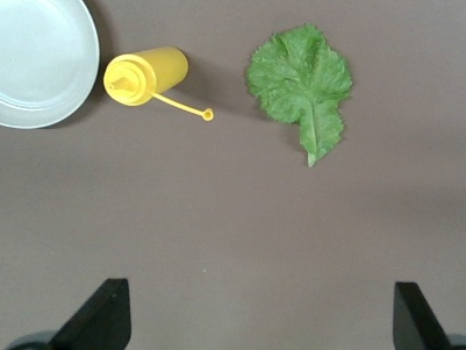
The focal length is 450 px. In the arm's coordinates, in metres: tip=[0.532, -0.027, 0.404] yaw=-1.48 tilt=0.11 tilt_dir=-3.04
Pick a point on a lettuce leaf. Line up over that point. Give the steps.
Lettuce leaf: pixel (301, 84)
Where the gripper would land: (282, 107)
Error right in the image ≈ 0.023 m
Error up in the image ≈ 0.027 m
Image right, in the arm's axes = (cos(yaw), sin(yaw)) = (cos(-1.48), sin(-1.48)) = (0.091, -0.996)
Image up, in the arm's axes = (-sin(yaw), cos(yaw)) = (0.996, 0.091)
Move = error right × image right + error up × image up = 0.023 × (0.091, -0.996) + 0.027 × (0.996, 0.091) = (0.029, -0.020) m
Goal = tip + move = (0.532, -0.027) + (0.029, -0.020) = (0.561, -0.047) m
Length of the move = √(0.029² + (-0.020)²) = 0.035 m
Lined up already (within 0.02 m)? 0.035 ≥ 0.02, so no
